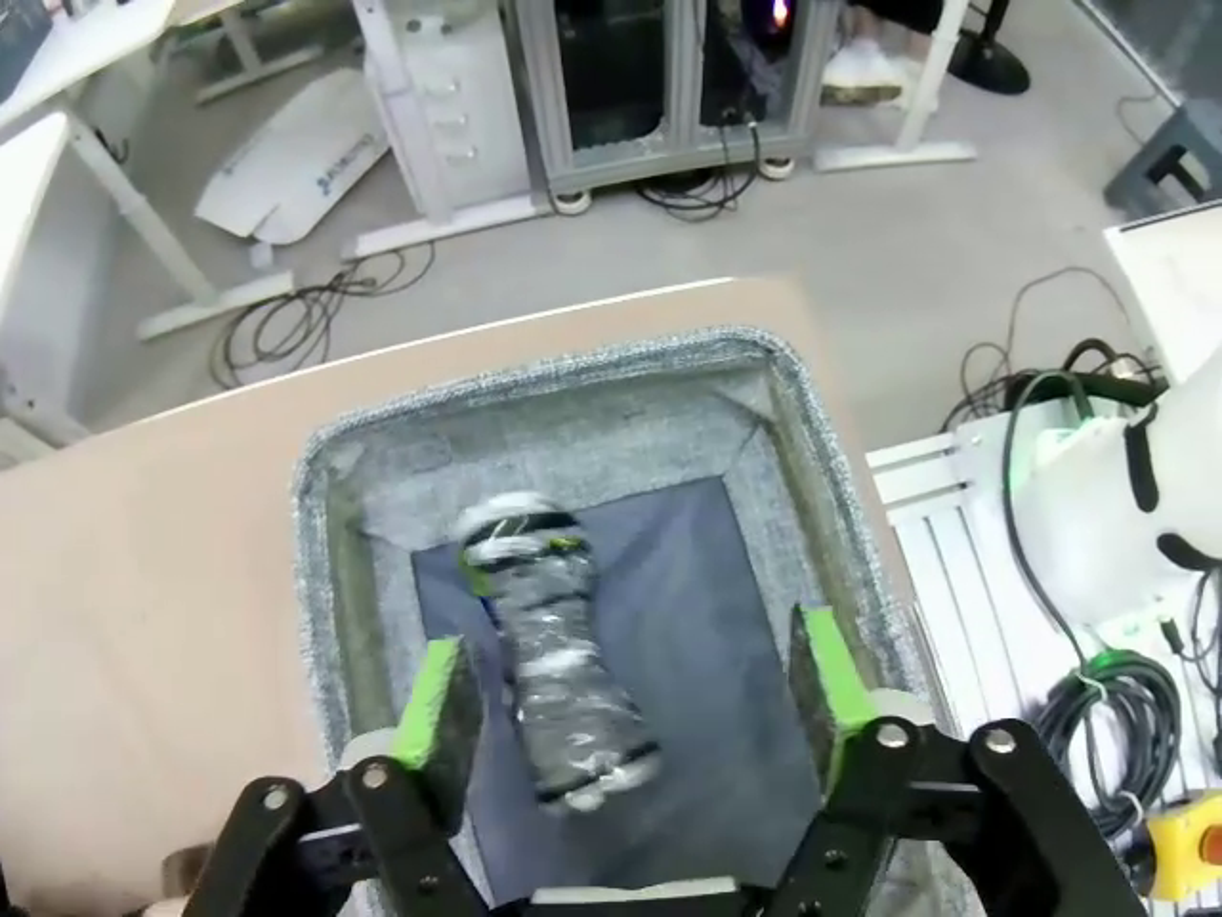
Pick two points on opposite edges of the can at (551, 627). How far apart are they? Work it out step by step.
Real span ≈ 13.2 cm
Opposite edges: (507, 493), (606, 796)
Span in the image = √((606 − 507)² + (796 − 493)²) = 319 px
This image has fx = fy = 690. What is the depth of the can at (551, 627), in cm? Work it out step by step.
Depth = focal length × real span ÷ span in the image = 690 × 13.2 ÷ 319 = 28.6 cm
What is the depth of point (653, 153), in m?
1.377
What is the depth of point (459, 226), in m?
1.468
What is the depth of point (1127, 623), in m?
0.407
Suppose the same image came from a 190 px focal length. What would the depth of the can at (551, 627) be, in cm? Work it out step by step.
Depth = focal length × real span ÷ span in the image = 190 × 13.2 ÷ 319 = 7.9 cm
